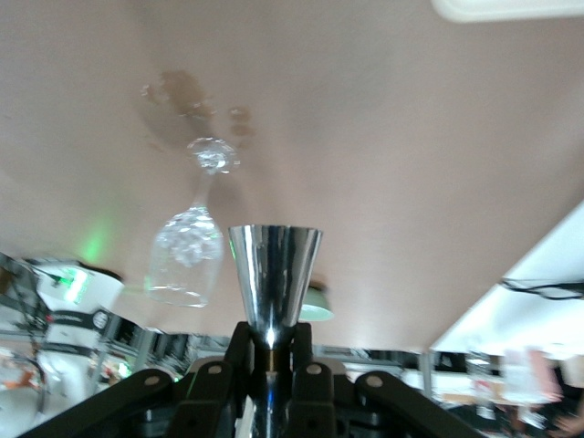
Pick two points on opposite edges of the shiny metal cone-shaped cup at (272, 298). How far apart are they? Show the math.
Physical size ≈ 4.9 cm
Opposite edges: (271, 349), (275, 226)
Apparent size = √((275 - 271)² + (349 - 226)²) = 123 px
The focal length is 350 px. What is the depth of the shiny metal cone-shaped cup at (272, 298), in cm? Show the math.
Depth = focal length · physical size / apparent size = 350 · 4.9 / 123 = 13.9 cm
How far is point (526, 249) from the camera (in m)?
0.613
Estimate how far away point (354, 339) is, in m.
1.343
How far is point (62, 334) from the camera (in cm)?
83.2
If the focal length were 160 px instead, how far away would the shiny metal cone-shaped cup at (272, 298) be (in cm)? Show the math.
Depth = focal length · physical size / apparent size = 160 · 4.9 / 123 = 6.4 cm
